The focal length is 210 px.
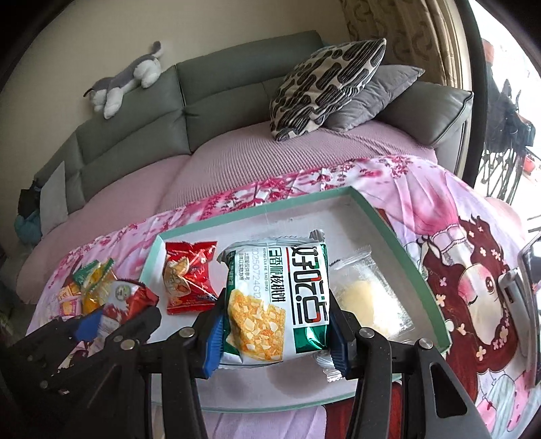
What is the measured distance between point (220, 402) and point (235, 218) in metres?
0.223

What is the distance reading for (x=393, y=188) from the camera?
28.8 centimetres

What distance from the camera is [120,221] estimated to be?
0.469 m

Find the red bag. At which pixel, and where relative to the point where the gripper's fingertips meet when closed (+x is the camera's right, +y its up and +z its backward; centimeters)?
(189,280), offset (-8.3, -0.4, -5.8)

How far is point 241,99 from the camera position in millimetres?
768

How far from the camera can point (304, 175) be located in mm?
364

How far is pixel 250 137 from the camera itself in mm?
588

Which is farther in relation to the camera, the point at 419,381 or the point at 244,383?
the point at 244,383

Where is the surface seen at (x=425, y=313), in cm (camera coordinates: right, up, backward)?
(12.7, -6.4, -13.3)

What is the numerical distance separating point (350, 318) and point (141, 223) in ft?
1.474

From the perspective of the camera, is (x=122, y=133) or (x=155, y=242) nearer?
(x=155, y=242)

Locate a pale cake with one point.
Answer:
(369, 297)

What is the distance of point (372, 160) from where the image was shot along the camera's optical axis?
360 millimetres

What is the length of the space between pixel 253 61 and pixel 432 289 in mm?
1089

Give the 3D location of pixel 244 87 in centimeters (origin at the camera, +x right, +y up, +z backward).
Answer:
(-13.9, 70.4, -77.3)

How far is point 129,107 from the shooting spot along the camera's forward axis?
2.369 ft

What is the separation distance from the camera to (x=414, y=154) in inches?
16.29

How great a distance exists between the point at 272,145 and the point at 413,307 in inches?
18.55

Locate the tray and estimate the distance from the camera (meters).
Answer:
(420, 283), 0.144 meters

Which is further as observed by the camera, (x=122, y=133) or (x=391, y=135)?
(x=122, y=133)
